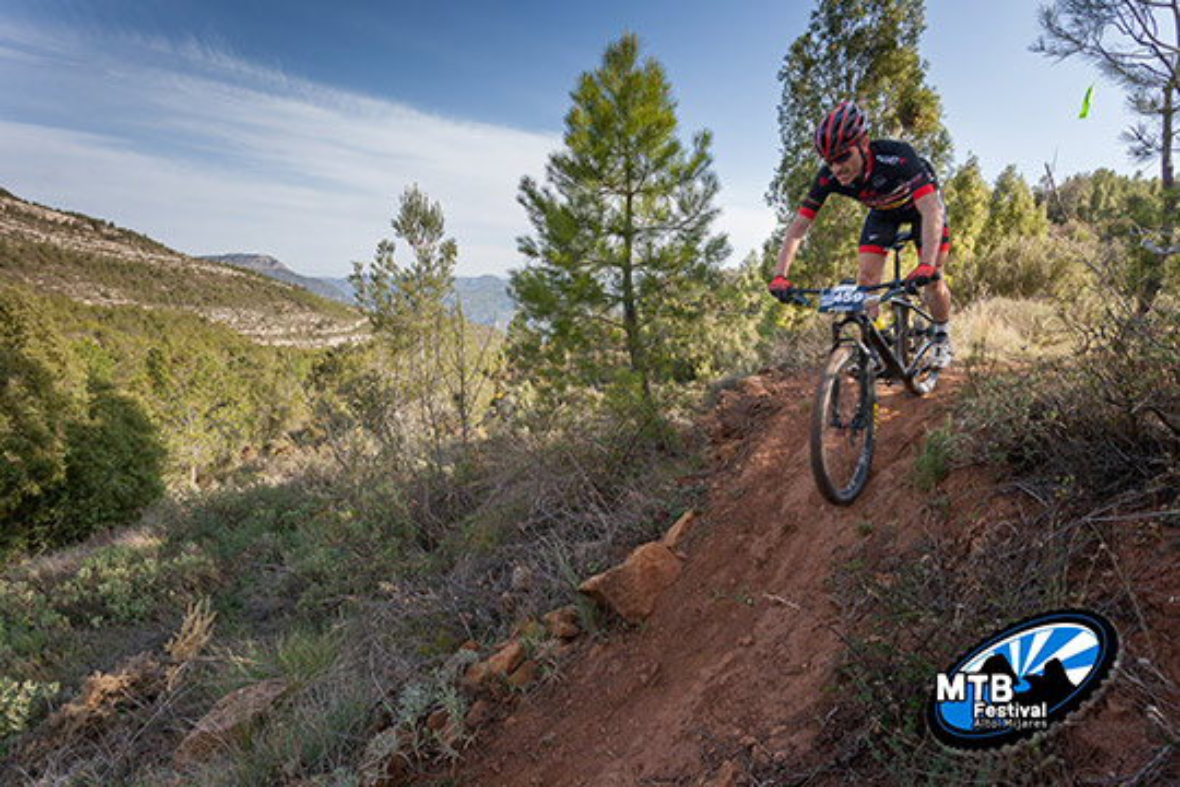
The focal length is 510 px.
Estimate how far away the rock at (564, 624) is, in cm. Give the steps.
Edges: (546, 631), (578, 616)
Actual span ≈ 23.2 cm
Apparent span = √((578 − 546)² + (631 − 616)²) = 35 px
Depth = focal length × actual span ÷ apparent span = 510 × 23.2 ÷ 35 = 338.1 cm
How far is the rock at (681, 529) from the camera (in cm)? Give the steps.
Edges: (694, 509), (665, 546)
Actual span ≈ 33.1 cm
Apparent span = √((694 − 665)² + (546 − 509)²) = 47 px
Depth = focal length × actual span ÷ apparent span = 510 × 33.1 ÷ 47 = 359.2 cm
